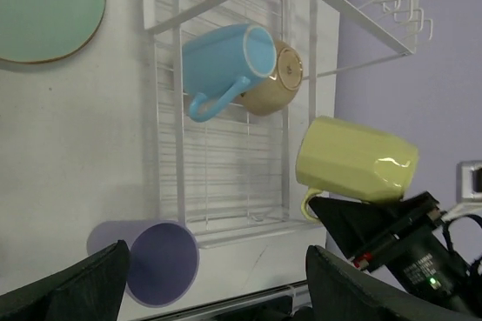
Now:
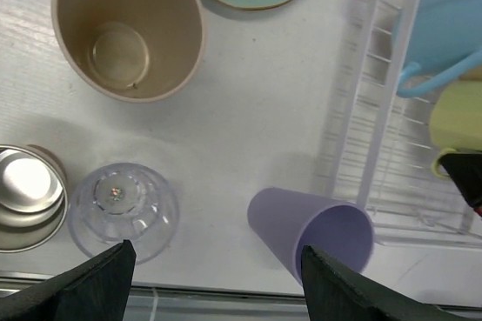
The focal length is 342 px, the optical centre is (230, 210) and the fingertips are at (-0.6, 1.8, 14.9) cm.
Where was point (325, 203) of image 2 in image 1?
[147, 225]
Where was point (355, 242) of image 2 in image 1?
[182, 252]
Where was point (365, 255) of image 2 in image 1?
[194, 262]
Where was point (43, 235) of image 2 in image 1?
out of view
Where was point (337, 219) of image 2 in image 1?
[161, 237]
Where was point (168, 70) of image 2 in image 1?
out of view
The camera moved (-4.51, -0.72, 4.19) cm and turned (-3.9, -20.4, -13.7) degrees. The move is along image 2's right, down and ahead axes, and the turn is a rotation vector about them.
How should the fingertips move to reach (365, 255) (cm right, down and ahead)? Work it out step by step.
In image 1: (194, 262)
Lens distortion: small
Without the rotation = (194, 262) rotated by (3.9, 20.4, 13.7) degrees = (308, 244)
Parallax in x = 308 − 365 = -57 px
Pixels from centre = 308 − 230 = 78 px
Depth = (focal length × move right − pixels from centre × move ahead) ÷ parallax = (342 × (-4.51) − 78 × 4.19) ÷ (-57) = (-1542.42 − 326.82) ÷ (-57) = -1869.24 ÷ (-57) = 32.8 cm
Right of the camera ≈ 13.1 cm
Down from the camera ≈ 4.4 cm
Offset = (right, down, depth) − fingertips = (13.1, 4.4, 32.8) − (-0.6, 1.8, 14.9) = (13.7, 2.6, 17.9) cm
Between the fingers? no
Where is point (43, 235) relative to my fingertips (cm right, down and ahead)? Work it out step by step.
In image 1: out of view, so can't triangulate
Estimated depth ≈ 26.3 cm
Right of the camera = (x − centre x) × depth ÷ focal length = (43 − 230) × 26.3 ÷ 342 = -14.4 cm
Down from the camera = (y − centre y) × depth ÷ focal length = (235 − 210) × 26.3 ÷ 342 = 1.9 cm
Offset = (right, down, depth) − fingertips = (-14.4, 1.9, 26.3) − (-0.6, 1.8, 14.9) = (-13.8, 0.1, 11.4) cm
Between the fingers? no
